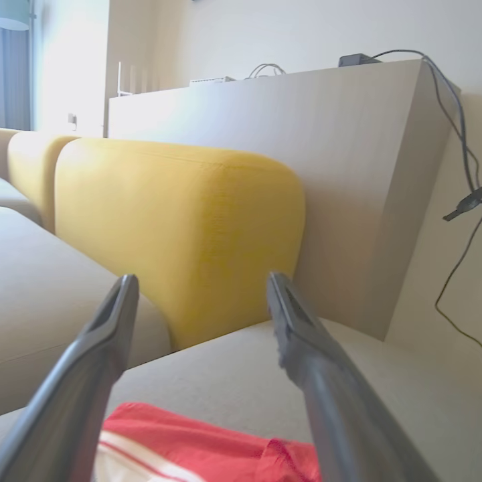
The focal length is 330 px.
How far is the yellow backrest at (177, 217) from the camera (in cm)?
73.6
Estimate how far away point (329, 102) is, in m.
0.718
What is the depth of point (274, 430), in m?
0.350
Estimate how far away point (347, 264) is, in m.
0.704
